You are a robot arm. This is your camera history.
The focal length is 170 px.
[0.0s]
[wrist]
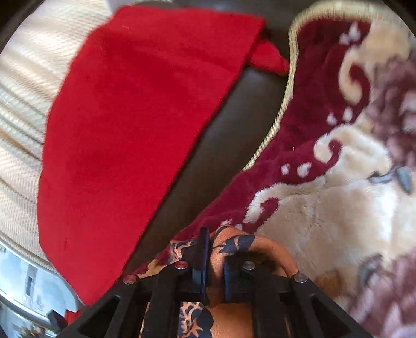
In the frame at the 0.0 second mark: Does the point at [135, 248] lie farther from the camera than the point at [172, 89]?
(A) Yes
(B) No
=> (A)
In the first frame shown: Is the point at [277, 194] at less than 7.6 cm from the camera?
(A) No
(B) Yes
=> (A)
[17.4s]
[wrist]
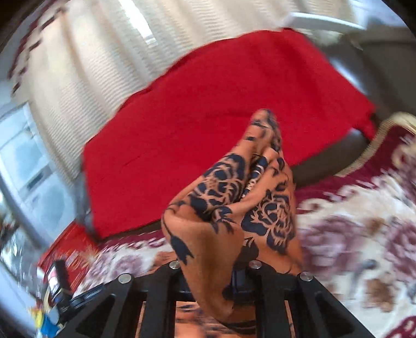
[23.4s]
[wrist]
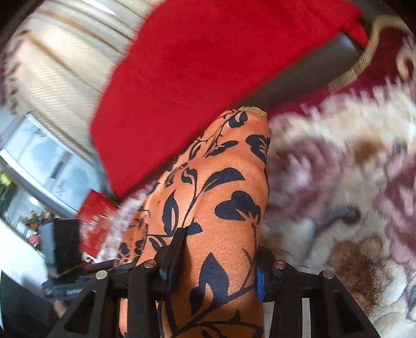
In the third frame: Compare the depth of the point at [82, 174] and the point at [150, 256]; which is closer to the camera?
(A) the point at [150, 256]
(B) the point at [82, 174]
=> (A)
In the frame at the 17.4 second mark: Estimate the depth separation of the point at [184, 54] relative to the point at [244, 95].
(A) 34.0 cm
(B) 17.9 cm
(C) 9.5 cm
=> (B)
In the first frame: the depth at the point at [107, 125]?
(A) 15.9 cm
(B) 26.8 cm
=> (B)
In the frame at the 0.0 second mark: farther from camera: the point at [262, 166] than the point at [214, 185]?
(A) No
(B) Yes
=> (A)
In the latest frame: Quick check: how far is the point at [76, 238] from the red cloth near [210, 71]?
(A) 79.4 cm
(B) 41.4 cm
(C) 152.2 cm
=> (B)
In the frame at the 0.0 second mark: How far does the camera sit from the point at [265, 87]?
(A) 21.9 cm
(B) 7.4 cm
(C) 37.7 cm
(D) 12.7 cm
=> (A)
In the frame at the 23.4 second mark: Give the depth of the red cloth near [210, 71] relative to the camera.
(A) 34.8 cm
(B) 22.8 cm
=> (A)
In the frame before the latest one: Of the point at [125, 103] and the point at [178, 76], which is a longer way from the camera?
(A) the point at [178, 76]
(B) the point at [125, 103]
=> (B)
